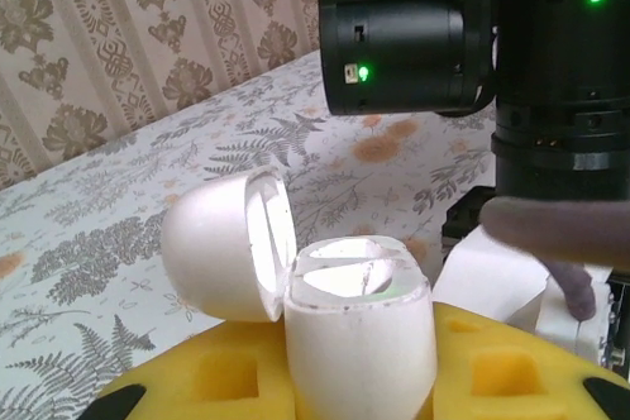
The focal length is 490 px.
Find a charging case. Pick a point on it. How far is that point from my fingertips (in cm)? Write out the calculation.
Where the fingertips would meet: at (364, 326), depth: about 9.4 cm
Charging case: at (357, 328), depth: about 5.9 cm
Forward = object depth - fingertip depth = 5.9 - 9.4 = -3.5 cm
Right of the fingertips: about -0.1 cm
Down from the fingertips: about -1.3 cm
Distance = sqrt(forward^2 + right^2 + down^2) = sqrt((-3.5)^2 + (-0.1)^2 + (-1.3)^2) = 3.7 cm
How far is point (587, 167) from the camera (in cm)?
18.4
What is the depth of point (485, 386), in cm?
6.7
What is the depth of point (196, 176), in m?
0.480
